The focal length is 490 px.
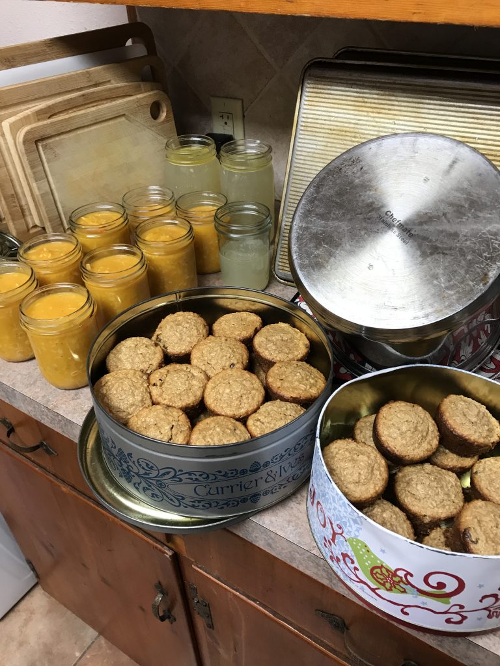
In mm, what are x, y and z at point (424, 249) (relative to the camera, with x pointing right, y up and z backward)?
(211, 101, -594)

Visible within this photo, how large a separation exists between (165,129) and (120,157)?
0.43 ft

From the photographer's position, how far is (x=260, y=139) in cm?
118

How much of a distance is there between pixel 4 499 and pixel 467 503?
1.08m

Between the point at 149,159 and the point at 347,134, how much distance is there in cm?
49

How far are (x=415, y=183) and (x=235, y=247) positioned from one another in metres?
0.40

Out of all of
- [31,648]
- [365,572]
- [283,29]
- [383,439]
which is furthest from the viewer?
[31,648]

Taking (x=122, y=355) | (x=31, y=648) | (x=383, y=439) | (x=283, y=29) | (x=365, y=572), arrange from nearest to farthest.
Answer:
(x=365, y=572) < (x=383, y=439) < (x=122, y=355) < (x=283, y=29) < (x=31, y=648)

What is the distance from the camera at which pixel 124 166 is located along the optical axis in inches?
41.9

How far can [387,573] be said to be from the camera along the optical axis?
49cm

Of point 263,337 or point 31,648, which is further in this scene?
point 31,648

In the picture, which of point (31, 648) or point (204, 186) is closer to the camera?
point (204, 186)

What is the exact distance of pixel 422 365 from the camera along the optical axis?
63 cm

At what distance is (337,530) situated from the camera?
52 cm

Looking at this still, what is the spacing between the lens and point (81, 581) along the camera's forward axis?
1206 mm

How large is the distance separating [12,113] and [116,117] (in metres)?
0.20

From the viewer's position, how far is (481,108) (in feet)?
2.27

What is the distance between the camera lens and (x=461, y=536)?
1.70ft

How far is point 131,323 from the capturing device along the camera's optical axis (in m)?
0.80

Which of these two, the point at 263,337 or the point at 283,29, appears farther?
the point at 283,29

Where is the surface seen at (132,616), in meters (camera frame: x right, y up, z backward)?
(-0.27, -0.65, -1.12)

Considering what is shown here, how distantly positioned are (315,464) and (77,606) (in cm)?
113

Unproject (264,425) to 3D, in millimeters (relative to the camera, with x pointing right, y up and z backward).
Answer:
(20, -126, -664)
